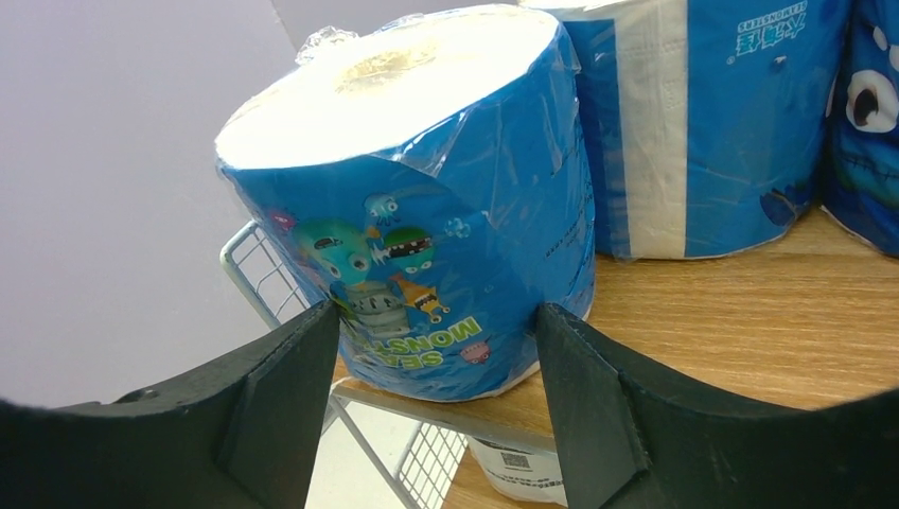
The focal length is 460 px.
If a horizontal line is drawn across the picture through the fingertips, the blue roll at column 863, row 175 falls above it.
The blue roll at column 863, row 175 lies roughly 5.8 in from the fingertips.
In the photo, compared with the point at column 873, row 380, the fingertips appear higher.
